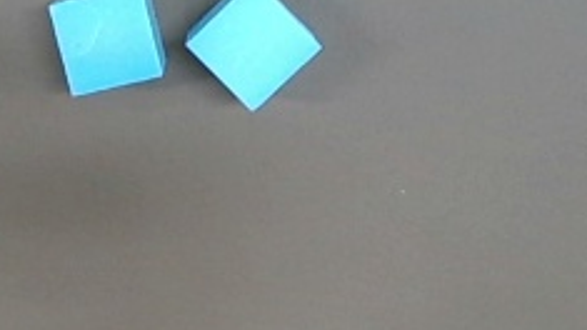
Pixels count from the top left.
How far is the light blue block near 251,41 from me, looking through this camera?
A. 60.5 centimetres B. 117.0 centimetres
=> A.
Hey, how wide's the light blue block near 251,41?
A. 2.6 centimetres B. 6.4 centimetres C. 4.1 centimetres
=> B.
